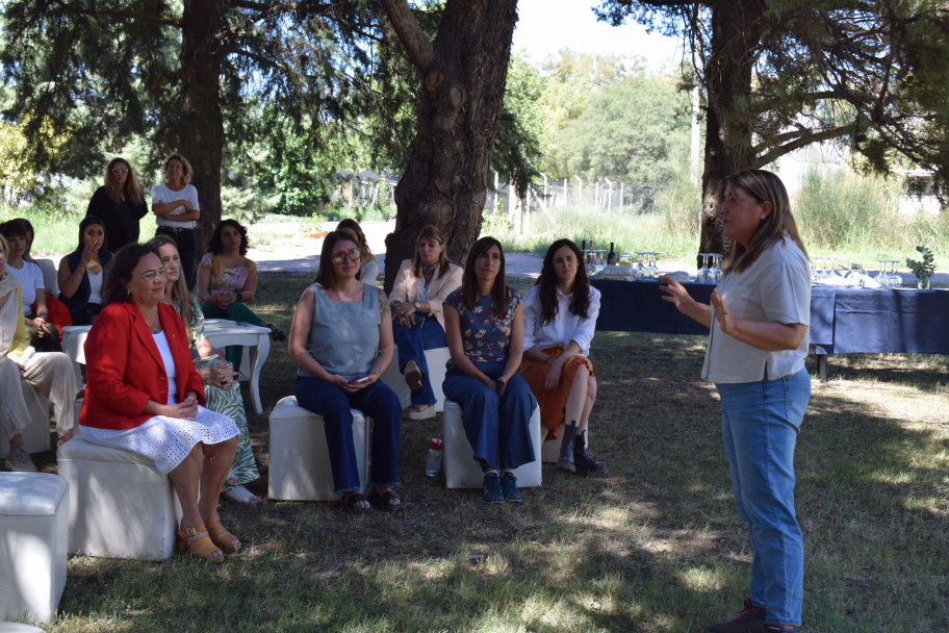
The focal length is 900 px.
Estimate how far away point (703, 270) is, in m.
7.730
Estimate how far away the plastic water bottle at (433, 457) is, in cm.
491.4
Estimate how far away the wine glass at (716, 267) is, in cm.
772.3
